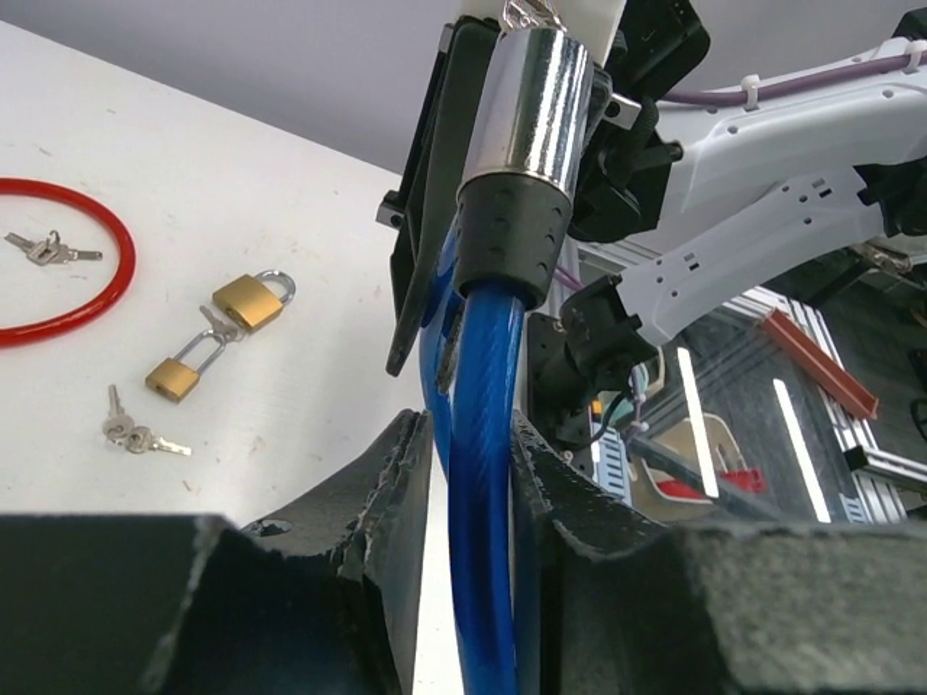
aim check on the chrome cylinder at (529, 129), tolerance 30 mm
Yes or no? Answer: no
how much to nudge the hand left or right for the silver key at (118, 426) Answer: 257 mm left
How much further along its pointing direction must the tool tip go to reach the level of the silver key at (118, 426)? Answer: 139 mm
